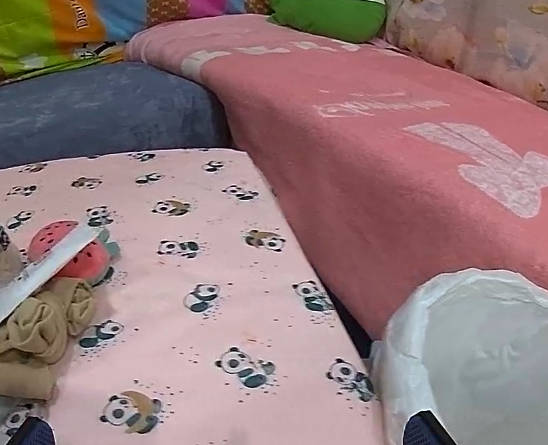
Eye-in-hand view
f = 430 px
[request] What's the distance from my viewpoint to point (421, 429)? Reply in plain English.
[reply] Point (421, 429) is at a depth of 9.6 centimetres.
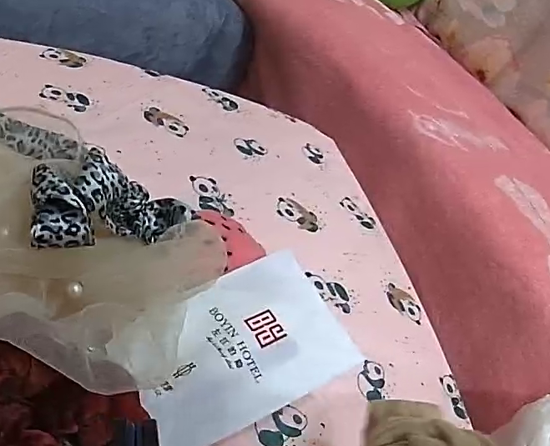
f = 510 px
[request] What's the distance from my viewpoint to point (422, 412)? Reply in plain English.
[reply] Point (422, 412) is at a depth of 17.5 centimetres.
